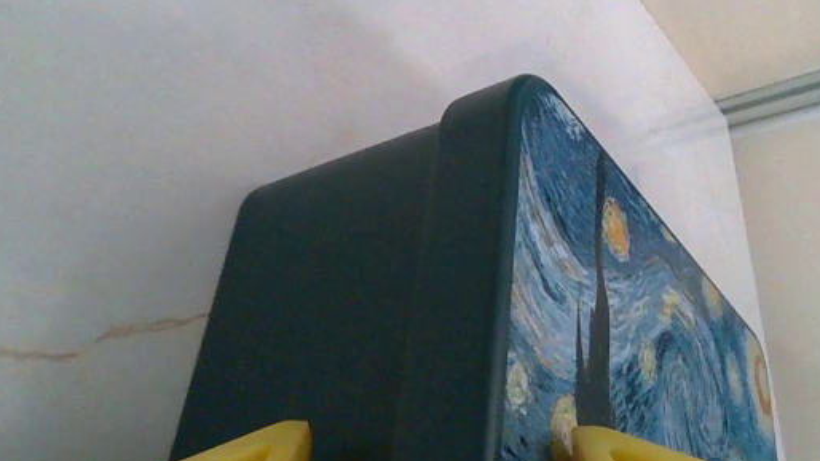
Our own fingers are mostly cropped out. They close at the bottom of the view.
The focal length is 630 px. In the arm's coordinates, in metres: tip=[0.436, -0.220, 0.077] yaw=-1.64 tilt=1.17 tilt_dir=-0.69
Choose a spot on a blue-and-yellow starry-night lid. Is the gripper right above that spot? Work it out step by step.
Blue-and-yellow starry-night lid: at (621, 308)
Spot straight below the gripper: (441, 457)
Error right in the picture ~ 0.031 m
Error up in the picture ~ 0.025 m
Picture right, in the arm's axes = (cos(yaw), sin(yaw)) = (cos(-1.64), sin(-1.64)) = (-0.069, -0.998)
Picture up, in the arm's axes = (-sin(yaw), cos(yaw)) = (0.998, -0.069)
Move = error right * picture right + error up * picture up = 0.031 * (-0.069, -0.998) + 0.025 * (0.998, -0.069) = (0.023, -0.033) m
Target = tip + move = (0.436, -0.220) + (0.023, -0.033) = (0.459, -0.253) m
Length of the move = sqrt(0.023**2 + (-0.033)**2) = 0.040 m
Lined up (within 0.02 m)? 0.040 >= 0.02, so no
